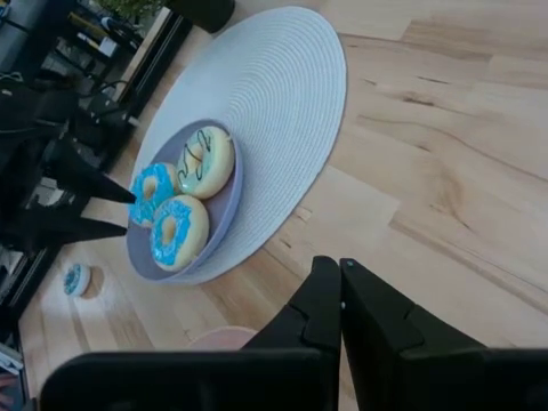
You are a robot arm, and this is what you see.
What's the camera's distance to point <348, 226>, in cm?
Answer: That's 29.9 cm.
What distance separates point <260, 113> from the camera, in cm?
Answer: Maybe 42.9 cm.
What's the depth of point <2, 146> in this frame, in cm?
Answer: Maybe 29.2 cm.
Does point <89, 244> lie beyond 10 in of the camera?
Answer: Yep.
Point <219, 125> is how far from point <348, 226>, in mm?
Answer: Around 207 mm.
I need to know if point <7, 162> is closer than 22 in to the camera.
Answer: Yep.
